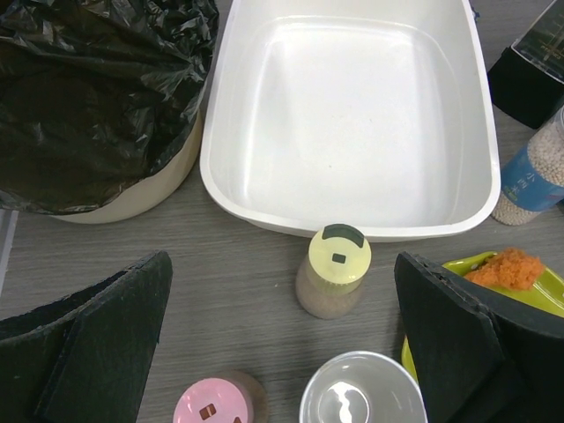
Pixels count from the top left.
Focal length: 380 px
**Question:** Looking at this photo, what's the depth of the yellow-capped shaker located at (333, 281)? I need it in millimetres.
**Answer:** Somewhere near 270 millimetres.

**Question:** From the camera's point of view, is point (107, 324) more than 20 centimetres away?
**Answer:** No.

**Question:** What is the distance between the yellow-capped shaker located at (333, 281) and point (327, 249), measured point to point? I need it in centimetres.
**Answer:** My estimate is 2.4 centimetres.

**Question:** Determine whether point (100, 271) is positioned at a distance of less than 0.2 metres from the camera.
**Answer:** No.

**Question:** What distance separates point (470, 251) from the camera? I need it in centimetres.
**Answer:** Its depth is about 38.9 centimetres.

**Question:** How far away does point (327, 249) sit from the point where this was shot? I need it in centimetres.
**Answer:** I'd estimate 28.0 centimetres.

